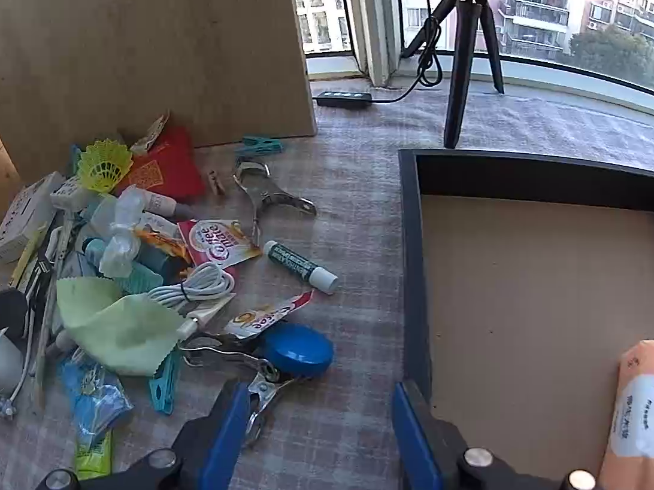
Q1. Towing the metal clip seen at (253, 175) and the blue lid away from the lens together, is the metal clip the trailing one?
A1. no

Q2. If the green cloth seen at (126, 332) were slid sideways to the farther side edge of the photo, which edge would it reach, left or right?
A2. right

Q3. Adding atmospheric haze in post, where far objects fade toward gray, which of the blue lid or the metal clip would fade more toward gray?
A3. the metal clip

